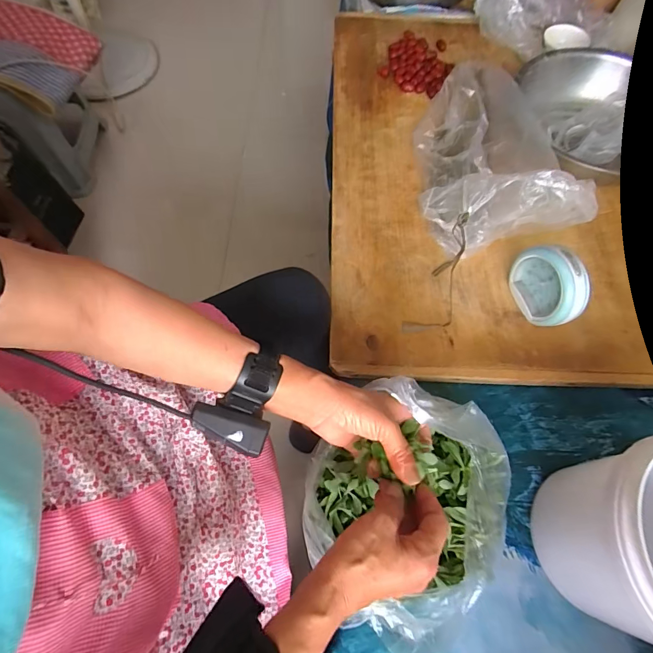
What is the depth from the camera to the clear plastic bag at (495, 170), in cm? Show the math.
Opposite edges: (471, 62), (471, 253)
Real span across the line of sight ~ 31.1 cm
Apparent span = 253 - 62 = 191 px
Focal length ~ 390 px
Distance from the camera = focal length * real span / apparent span = 390 * 31.1 / 191 = 63.5 cm
